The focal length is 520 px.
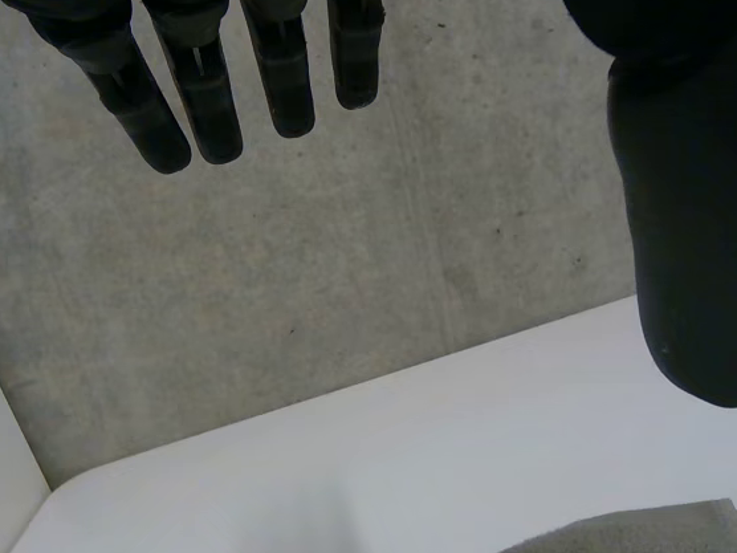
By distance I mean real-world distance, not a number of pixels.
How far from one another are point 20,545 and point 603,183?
842 mm

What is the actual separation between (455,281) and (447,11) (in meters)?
0.344

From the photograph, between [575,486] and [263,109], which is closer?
[575,486]

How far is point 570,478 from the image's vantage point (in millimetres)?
459

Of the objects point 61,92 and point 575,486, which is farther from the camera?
point 61,92

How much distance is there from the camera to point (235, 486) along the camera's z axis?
0.553m

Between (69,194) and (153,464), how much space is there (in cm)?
34.4

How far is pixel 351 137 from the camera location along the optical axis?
658 mm

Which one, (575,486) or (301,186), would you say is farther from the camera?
(301,186)

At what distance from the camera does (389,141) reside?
66.8 centimetres

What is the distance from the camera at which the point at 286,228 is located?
665 mm

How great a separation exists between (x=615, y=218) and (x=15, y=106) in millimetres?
777

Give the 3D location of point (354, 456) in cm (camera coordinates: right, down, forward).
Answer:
(-1.5, 19.3, 55.1)

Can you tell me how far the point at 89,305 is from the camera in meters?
0.639

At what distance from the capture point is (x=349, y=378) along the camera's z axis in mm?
718

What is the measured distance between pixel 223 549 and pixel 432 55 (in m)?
0.599

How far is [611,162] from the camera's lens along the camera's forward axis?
73.1 cm

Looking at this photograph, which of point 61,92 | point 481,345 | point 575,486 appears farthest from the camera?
point 481,345

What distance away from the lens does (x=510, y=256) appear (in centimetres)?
73.0

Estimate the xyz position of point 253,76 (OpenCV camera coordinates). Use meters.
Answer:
(-0.136, -0.237, 0.622)

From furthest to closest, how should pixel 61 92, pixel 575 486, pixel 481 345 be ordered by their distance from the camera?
1. pixel 481 345
2. pixel 61 92
3. pixel 575 486

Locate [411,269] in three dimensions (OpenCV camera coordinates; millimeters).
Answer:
(58, -9, 707)

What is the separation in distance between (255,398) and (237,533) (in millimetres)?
237
